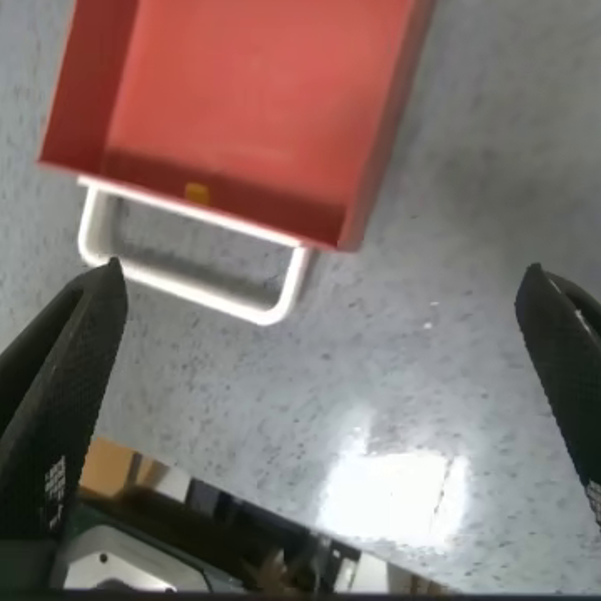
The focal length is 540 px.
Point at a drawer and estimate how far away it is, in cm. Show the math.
Pixel: (242, 101)
Endpoints: (55, 92), (383, 172)
Apparent size = sqrt((383 - 55)^2 + (172 - 92)^2) = 338 px
True size ≈ 20.3 cm
Distance = focal length * true size / apparent size = 540 * 20.3 / 338 = 32.4 cm
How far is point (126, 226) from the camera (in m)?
0.38
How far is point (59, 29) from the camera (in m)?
0.39
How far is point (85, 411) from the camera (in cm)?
10.2
